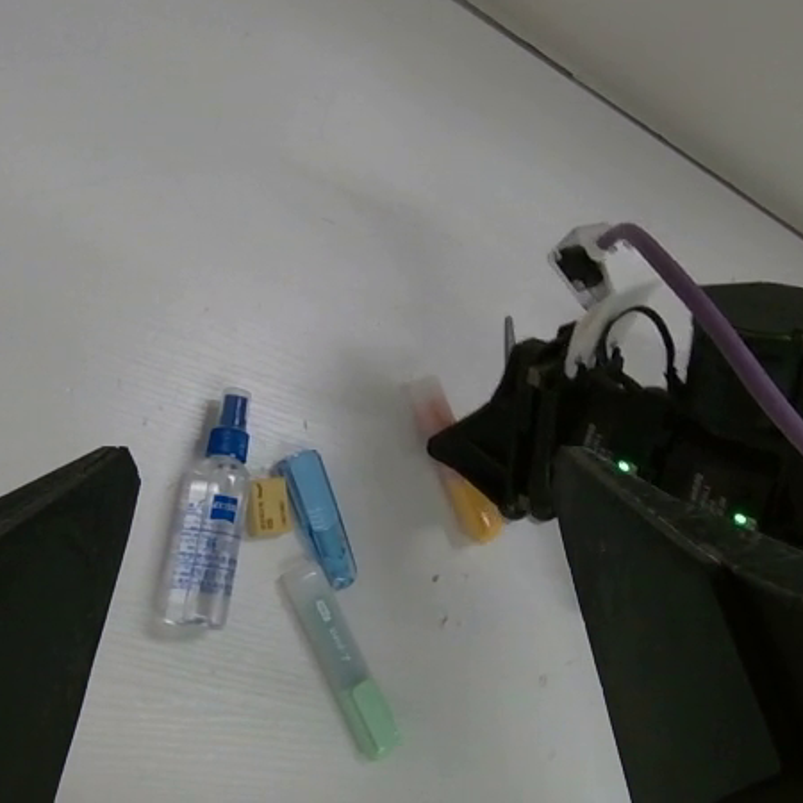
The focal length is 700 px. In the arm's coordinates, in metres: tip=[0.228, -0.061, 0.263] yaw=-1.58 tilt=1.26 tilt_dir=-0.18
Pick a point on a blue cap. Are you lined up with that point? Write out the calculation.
Blue cap: at (229, 438)
Going straight down, the gripper lands at: (131, 556)
Error right in the picture ≈ 0.042 m
Error up in the picture ≈ 0.063 m
Picture right, in the arm's axes = (cos(yaw), sin(yaw)) = (cos(-1.58), sin(-1.58)) = (-0.009, -1.000)
Picture up, in the arm's axes = (-sin(yaw), cos(yaw)) = (1.000, -0.009)
Move = error right · picture right + error up · picture up = 0.042 · (-0.009, -1.000) + 0.063 · (1.000, -0.009) = (0.063, -0.043) m
New position = tip + move = (0.228, -0.061) + (0.063, -0.043) = (0.291, -0.104) m
Distance to move = √(0.063² + (-0.043)²) = 0.076 m
Lined up (within 0.02 m)? 0.076 ≥ 0.02, so no
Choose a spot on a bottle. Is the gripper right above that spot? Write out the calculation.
Bottle: at (216, 482)
Going straight down, the gripper lands at: (131, 556)
Error right in the picture ≈ 0.037 m
Error up in the picture ≈ 0.037 m
Picture right, in the arm's axes = (cos(yaw), sin(yaw)) = (cos(-1.58), sin(-1.58)) = (-0.009, -1.000)
Picture up, in the arm's axes = (-sin(yaw), cos(yaw)) = (1.000, -0.009)
Move = error right · picture right + error up · picture up = 0.037 · (-0.009, -1.000) + 0.037 · (1.000, -0.009) = (0.037, -0.037) m
New position = tip + move = (0.228, -0.061) + (0.037, -0.037) = (0.265, -0.098) m
Distance to move = √(0.037² + (-0.037)²) = 0.052 m
Lined up (within 0.02 m)? 0.052 ≥ 0.02, so no
